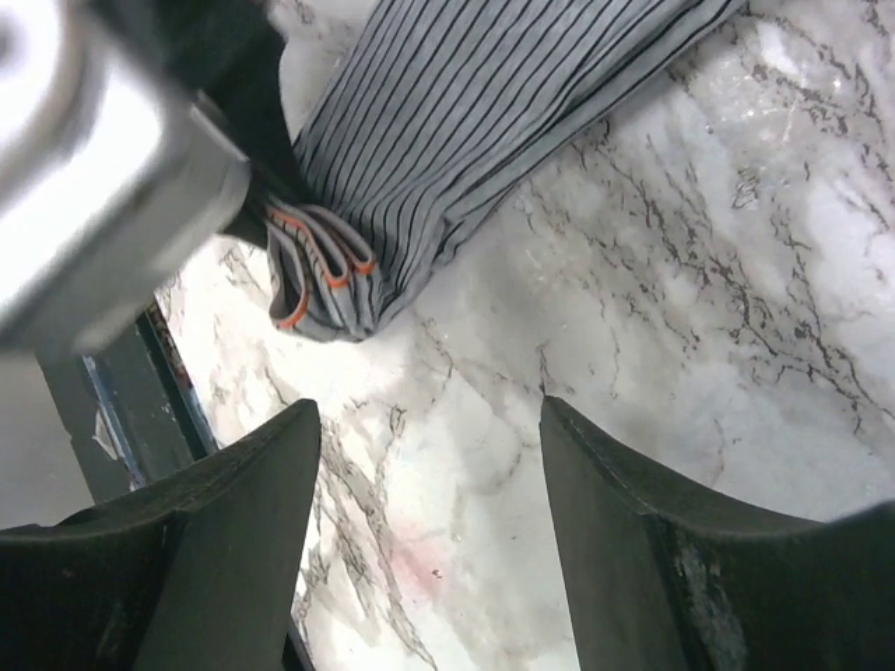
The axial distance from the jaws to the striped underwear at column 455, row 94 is 9 cm.
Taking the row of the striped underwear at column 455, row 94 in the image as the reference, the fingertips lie below it.
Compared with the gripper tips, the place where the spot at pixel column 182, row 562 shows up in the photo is lower.
